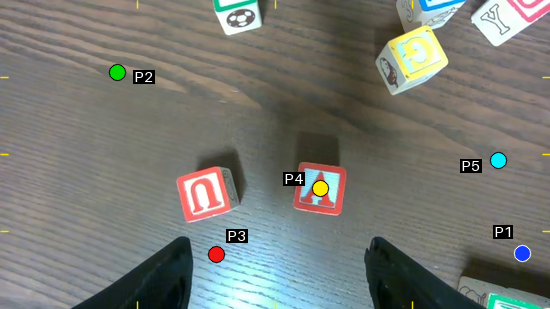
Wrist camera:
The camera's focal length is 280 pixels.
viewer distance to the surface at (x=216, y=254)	0.206 m
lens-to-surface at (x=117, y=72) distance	0.224 m
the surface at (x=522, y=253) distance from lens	0.192 m
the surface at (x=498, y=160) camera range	0.198 m
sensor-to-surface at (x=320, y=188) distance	0.175 m
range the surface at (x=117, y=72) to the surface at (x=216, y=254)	0.165 m
